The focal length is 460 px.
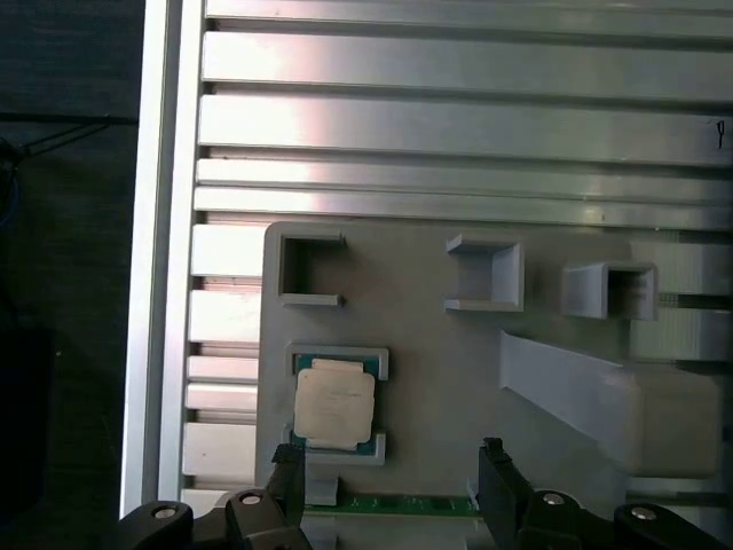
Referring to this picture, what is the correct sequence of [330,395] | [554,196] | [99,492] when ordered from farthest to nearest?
[99,492], [554,196], [330,395]

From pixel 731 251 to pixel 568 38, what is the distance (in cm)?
16.5

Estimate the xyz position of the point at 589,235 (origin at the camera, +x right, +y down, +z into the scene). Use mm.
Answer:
(134, -26, 270)

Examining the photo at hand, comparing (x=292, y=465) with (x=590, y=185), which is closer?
(x=292, y=465)

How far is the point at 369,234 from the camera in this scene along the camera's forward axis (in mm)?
269

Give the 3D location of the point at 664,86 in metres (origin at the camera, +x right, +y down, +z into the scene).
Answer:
(0.186, -0.119, 0.278)

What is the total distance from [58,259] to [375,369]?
1187 millimetres

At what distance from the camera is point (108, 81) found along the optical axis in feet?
3.82

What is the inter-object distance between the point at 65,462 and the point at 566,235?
129.7 cm

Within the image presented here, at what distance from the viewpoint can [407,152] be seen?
0.911ft

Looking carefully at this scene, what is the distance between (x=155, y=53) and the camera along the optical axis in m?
0.28

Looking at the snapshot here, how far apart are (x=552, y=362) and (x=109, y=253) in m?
1.20

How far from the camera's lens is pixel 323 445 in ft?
0.83

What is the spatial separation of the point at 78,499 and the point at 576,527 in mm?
1351

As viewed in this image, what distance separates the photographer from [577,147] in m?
0.28

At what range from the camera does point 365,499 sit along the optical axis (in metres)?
0.26

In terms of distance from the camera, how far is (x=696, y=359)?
0.27 meters

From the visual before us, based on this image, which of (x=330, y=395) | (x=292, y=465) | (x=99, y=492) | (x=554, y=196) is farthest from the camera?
(x=99, y=492)

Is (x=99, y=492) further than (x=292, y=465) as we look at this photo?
Yes

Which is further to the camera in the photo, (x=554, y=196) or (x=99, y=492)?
(x=99, y=492)

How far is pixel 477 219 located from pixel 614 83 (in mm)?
121

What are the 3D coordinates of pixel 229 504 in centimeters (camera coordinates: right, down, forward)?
(-3.1, 5.1, 10.3)

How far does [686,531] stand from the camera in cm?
9.3
